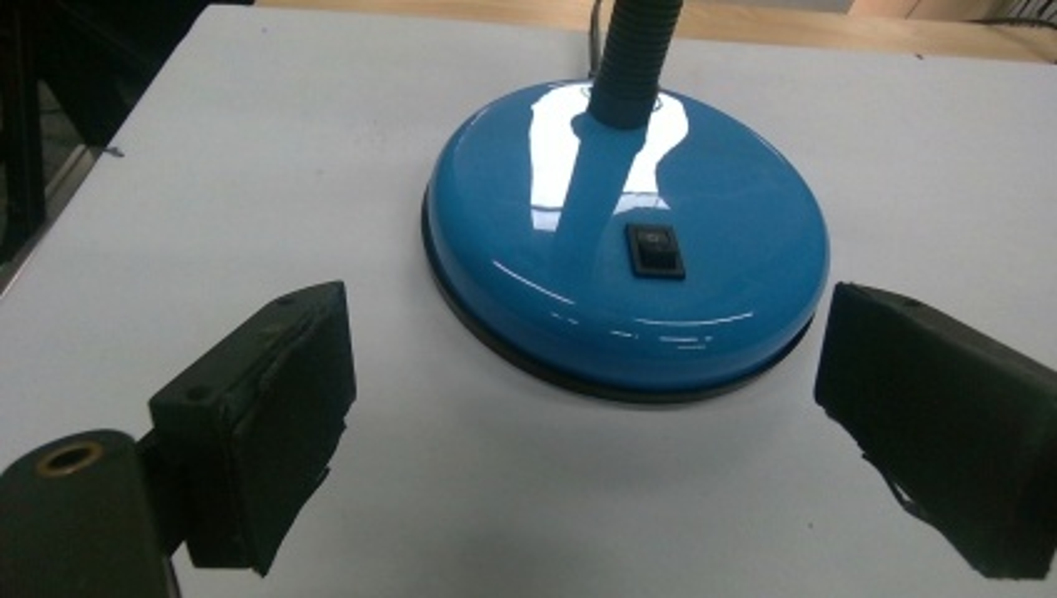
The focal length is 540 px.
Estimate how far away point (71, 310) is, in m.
0.158
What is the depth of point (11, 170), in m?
0.989
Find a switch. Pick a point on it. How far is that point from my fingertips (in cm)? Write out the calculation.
Where the fingertips would meet: at (576, 308), depth ≈ 11.2 cm
Switch: at (651, 237), depth ≈ 16.5 cm
Ahead = object depth - fingertip depth = 16.5 - 11.2 = 5.3 cm
Right of the fingertips ≈ 2.8 cm
Down from the fingertips ≈ -2.1 cm
Distance = sqrt(ahead^2 + right^2 + down^2) = sqrt(5.3^2 + 2.8^2 + (-2.1)^2) = 6.4 cm
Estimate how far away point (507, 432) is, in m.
0.149
